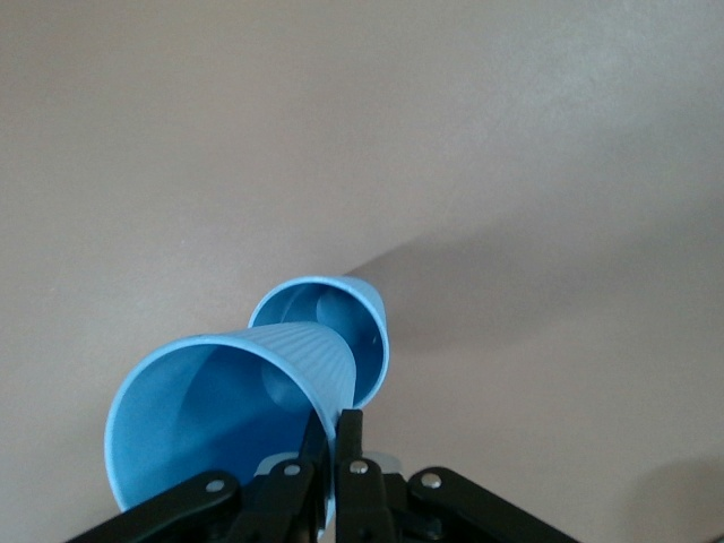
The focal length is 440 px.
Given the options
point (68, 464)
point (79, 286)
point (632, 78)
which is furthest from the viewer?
point (68, 464)

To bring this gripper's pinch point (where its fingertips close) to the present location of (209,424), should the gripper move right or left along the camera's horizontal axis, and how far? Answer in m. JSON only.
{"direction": "left", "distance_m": 0.060}

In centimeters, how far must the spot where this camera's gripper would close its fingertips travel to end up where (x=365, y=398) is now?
10.4

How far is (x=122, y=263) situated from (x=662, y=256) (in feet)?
1.393

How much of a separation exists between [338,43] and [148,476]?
30.2 cm

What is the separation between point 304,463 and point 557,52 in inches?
12.45

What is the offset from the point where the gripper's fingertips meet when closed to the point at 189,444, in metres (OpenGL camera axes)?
(-0.064, -0.013, -0.022)

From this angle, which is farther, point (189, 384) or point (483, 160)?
point (483, 160)

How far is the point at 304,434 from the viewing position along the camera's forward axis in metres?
0.140

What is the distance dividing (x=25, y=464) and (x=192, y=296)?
0.800ft

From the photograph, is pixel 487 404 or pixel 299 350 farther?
pixel 487 404

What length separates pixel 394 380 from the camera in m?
0.351

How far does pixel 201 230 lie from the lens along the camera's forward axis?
0.358 metres

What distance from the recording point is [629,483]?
336 mm

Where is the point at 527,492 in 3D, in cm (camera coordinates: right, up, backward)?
(13.1, -17.6, -34.8)

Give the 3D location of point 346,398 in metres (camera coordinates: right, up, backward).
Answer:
(-0.008, -0.052, -0.181)

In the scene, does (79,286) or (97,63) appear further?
(79,286)

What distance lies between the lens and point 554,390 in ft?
1.099

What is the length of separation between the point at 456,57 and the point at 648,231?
0.186 meters

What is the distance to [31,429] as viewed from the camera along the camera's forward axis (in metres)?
0.405

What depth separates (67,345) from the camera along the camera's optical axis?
1.277 feet

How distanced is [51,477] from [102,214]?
258 mm

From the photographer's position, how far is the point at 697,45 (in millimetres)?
292

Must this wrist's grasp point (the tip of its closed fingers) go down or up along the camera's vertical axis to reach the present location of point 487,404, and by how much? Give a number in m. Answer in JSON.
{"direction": "down", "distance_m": 0.044}

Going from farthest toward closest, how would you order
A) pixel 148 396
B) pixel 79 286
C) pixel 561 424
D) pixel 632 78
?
pixel 79 286, pixel 561 424, pixel 632 78, pixel 148 396

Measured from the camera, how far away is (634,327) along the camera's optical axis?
32.0 centimetres

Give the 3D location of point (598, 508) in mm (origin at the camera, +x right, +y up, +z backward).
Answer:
(185, -186, -342)
